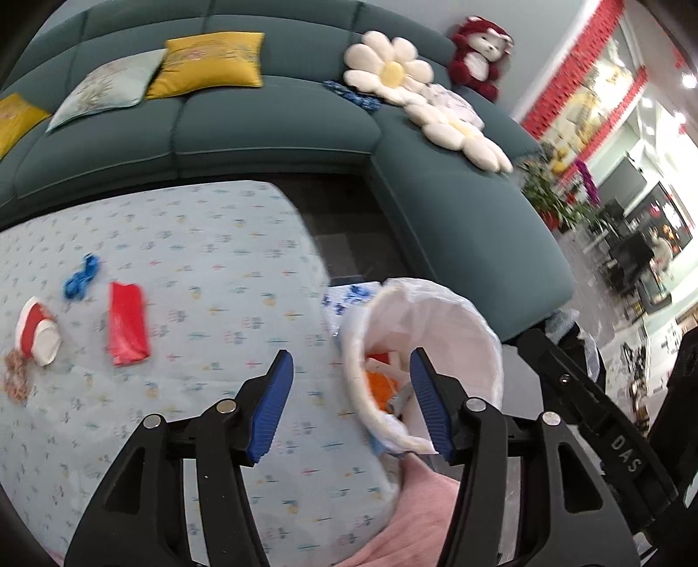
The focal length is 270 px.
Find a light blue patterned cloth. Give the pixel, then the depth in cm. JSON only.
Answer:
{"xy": [210, 262], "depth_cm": 32.9}

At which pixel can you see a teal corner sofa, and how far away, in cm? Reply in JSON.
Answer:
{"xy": [271, 131], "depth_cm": 69.7}

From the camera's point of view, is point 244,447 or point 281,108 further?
point 281,108

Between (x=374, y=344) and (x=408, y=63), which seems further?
(x=408, y=63)

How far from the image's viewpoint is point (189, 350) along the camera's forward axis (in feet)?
0.86

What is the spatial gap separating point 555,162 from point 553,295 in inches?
75.00

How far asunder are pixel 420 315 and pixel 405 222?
0.40 meters

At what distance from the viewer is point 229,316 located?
0.30 metres

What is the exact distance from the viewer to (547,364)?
11.3 centimetres

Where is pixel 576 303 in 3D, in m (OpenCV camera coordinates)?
(2.060, 0.181, 1.799)

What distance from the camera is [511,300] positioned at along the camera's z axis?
0.60 meters

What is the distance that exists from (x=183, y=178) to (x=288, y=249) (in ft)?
2.21

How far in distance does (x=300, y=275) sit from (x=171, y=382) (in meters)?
0.22

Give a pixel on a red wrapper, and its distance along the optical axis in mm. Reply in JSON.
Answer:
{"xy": [128, 323], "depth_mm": 219}

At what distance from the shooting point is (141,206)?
0.33 m

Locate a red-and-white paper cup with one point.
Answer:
(37, 332)

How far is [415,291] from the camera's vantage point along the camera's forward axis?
0.39 metres

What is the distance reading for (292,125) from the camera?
28.36 inches

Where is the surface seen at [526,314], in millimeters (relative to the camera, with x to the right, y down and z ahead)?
(487, 84, 626)

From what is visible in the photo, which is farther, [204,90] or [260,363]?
[204,90]

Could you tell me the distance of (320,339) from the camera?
327mm

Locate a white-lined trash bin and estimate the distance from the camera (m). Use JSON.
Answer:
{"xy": [436, 332], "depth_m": 0.457}
